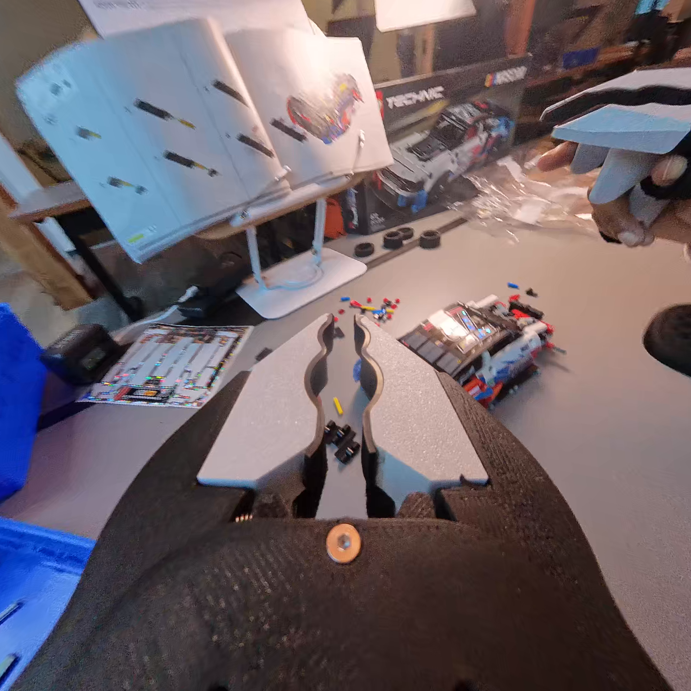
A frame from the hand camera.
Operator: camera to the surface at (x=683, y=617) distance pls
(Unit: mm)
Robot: 184
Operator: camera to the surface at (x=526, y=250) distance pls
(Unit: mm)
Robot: 537
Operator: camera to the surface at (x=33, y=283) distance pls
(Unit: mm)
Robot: 2519
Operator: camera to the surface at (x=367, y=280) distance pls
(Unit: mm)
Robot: 534
